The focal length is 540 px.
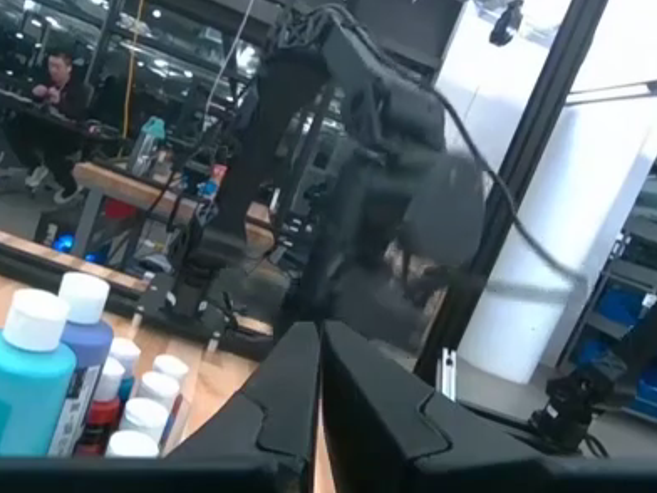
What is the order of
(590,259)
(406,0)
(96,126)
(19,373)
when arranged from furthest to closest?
(406,0)
(590,259)
(96,126)
(19,373)

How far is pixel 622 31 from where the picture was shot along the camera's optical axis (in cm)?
341.8

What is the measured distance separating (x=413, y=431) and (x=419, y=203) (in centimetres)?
31.0

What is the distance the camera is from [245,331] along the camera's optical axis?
0.776m

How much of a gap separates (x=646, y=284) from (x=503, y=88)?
66.74 inches

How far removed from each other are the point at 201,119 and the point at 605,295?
3.069m

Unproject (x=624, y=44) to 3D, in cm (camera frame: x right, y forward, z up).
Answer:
(178.3, 345.9, 122.6)

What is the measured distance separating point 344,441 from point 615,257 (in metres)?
4.315

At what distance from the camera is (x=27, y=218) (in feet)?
10.780

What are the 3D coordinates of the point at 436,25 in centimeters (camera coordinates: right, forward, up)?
(79.8, 416.0, 165.4)

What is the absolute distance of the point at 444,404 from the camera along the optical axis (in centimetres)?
7.2

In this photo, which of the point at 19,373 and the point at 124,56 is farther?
the point at 124,56

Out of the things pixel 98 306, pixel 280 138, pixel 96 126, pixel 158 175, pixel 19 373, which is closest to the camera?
pixel 19 373

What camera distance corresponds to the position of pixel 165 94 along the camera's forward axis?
3.667 m

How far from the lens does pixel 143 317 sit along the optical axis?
2.296 feet

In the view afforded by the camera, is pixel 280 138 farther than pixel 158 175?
No

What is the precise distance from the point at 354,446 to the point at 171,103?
12.815ft

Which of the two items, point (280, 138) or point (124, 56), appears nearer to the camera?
point (280, 138)

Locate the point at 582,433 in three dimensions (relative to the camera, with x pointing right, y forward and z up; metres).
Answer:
(0.372, 0.834, -0.277)

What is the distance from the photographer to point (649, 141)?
148.85 inches

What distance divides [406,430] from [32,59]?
162.04 inches

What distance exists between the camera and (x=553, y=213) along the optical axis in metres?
3.685

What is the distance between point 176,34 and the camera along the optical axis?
3667 mm
